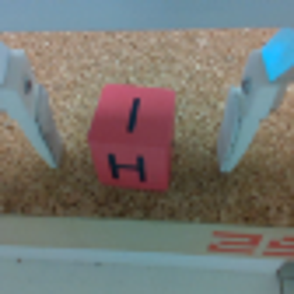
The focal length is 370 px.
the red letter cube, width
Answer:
around 34 millimeters
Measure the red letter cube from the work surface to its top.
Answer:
around 36 millimeters
